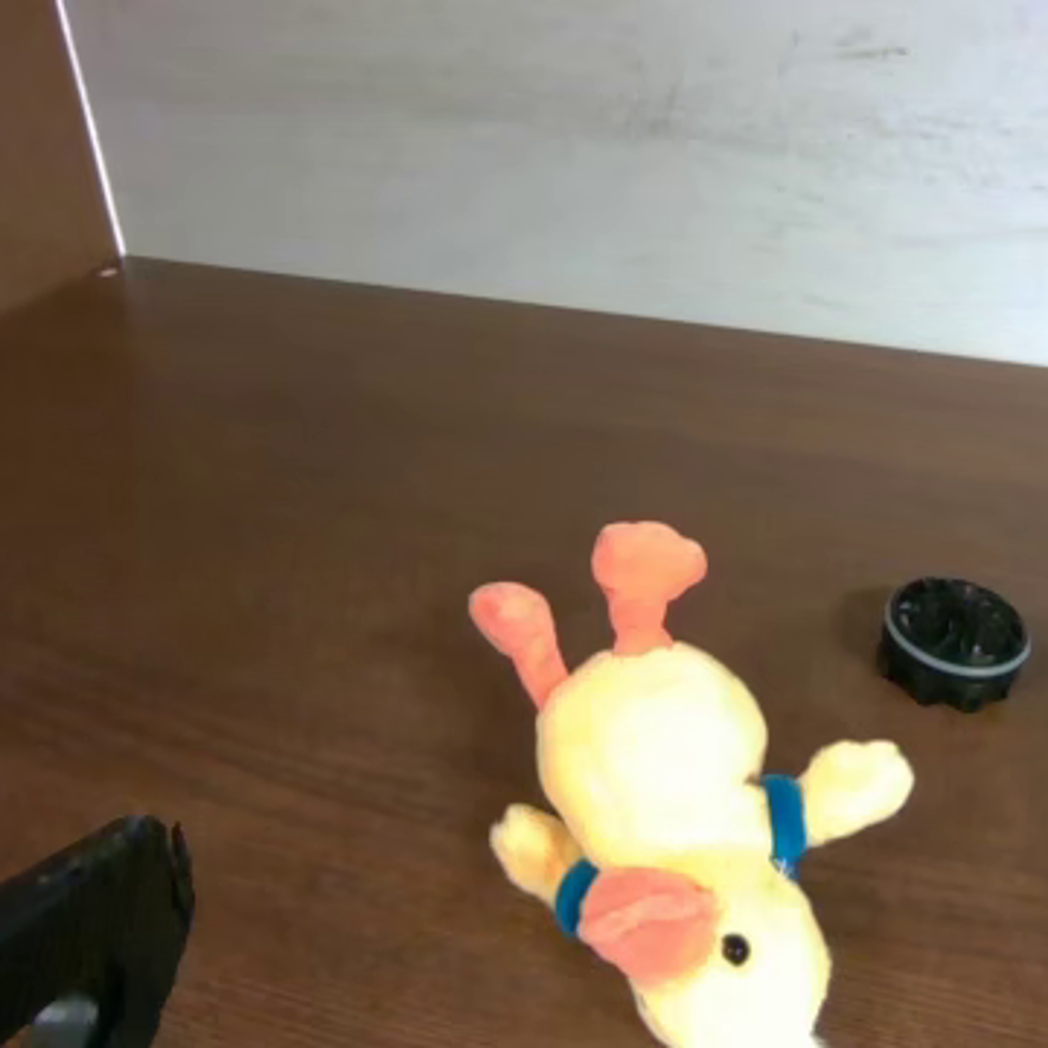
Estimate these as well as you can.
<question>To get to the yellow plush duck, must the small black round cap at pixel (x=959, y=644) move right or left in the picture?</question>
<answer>left</answer>
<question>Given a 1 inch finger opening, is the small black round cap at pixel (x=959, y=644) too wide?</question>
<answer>yes</answer>
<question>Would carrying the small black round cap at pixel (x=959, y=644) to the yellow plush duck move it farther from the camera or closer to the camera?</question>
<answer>closer</answer>
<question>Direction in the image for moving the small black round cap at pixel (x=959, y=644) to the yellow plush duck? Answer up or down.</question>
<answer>down</answer>
